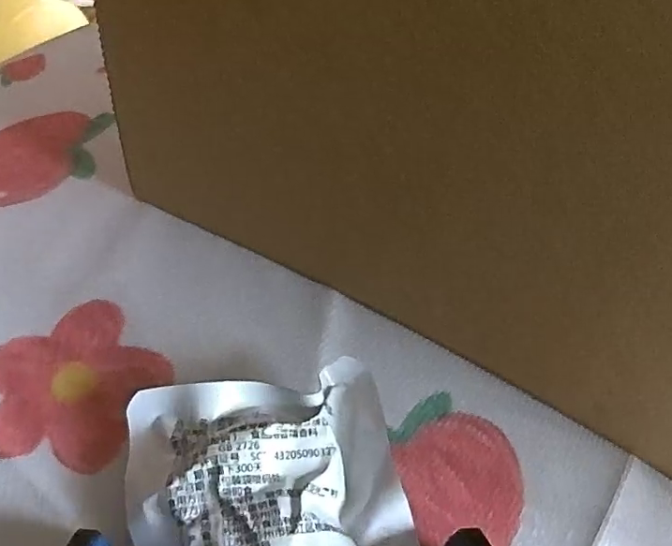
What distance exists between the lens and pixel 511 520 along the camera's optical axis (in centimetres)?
12.1

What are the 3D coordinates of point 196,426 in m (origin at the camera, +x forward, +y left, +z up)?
(0.117, 0.030, -0.032)

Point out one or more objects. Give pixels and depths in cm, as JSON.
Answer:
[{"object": "box wall", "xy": [527, 194], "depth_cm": 11.4}, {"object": "crumpled silver pouch", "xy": [264, 484], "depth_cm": 10.7}]

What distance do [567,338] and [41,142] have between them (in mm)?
225

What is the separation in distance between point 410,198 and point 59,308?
0.11 meters

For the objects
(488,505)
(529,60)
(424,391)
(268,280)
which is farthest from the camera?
(268,280)

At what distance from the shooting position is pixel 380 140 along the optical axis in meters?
0.13

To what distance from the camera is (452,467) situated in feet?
0.43

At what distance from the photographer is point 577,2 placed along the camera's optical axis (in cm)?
8.4

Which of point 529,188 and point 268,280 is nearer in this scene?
point 529,188

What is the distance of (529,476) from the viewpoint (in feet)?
0.43

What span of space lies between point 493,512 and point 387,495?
1.14 inches

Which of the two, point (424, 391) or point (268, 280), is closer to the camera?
point (424, 391)

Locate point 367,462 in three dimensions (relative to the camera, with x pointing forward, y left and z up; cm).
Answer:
(11.8, -0.7, -4.0)

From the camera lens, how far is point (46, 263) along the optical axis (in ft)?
0.57

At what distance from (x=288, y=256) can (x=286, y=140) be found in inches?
1.61

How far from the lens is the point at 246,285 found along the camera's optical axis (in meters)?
0.17

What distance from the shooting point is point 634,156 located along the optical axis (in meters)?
0.09
